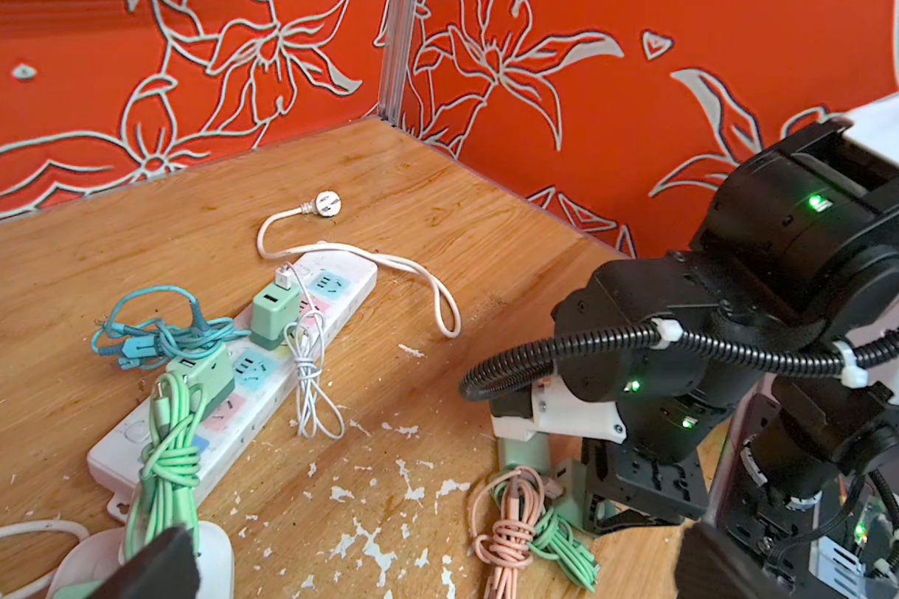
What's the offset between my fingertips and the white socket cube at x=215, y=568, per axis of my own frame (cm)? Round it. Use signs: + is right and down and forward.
[-14, 21, 14]

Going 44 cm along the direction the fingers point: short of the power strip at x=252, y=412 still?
No.

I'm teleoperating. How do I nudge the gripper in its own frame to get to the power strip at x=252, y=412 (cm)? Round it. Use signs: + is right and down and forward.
[-14, 19, 25]

